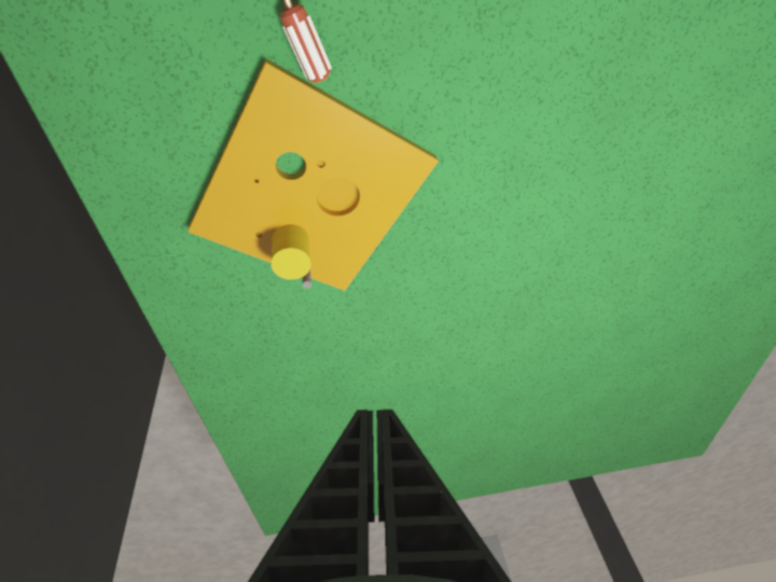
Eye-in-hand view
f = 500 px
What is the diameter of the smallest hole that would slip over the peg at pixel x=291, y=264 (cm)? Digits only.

3.8

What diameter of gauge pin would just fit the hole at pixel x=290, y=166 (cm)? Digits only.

2.9

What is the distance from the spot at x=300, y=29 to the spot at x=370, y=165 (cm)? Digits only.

13.2

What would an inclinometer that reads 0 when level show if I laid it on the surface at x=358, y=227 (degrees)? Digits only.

0

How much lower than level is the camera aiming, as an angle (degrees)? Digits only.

48

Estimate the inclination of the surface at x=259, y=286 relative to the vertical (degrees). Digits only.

90

